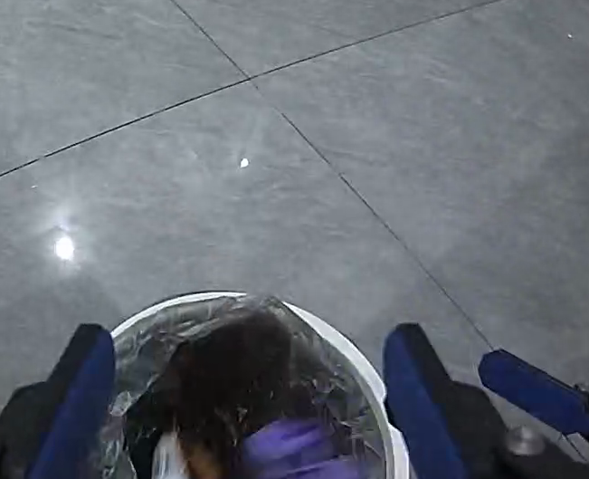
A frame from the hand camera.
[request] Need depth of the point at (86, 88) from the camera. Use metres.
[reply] About 0.798 metres.
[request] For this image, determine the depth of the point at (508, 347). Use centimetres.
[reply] 81.7 centimetres.
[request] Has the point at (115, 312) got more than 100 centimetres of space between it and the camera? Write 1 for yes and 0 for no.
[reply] 0
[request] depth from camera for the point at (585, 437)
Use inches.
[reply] Roughly 7.7 inches from the viewpoint.
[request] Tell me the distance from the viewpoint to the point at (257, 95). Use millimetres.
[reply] Depth: 916 millimetres.
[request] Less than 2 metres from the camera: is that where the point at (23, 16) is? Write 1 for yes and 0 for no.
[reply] 1
